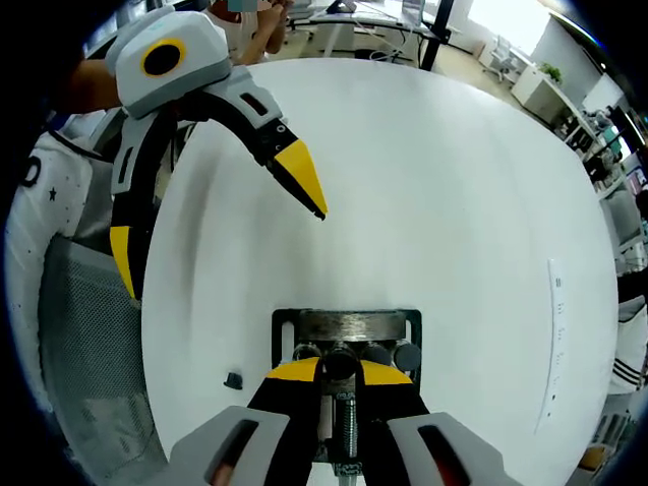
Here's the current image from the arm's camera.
The z-distance from the camera to the rubber stopper at [340, 362] is 11.2 cm.
The direct distance between the rubber stopper at [340, 362] and the point at [273, 99] works out to 17.3 cm.
Looking through the camera, the point at [229, 142] is about 26.3 cm away.
The z-distance from the camera to the point at [462, 159] is 25.1 cm.
In this photo, of the point at [379, 127] and the point at [348, 271], the more distant one is the point at [379, 127].
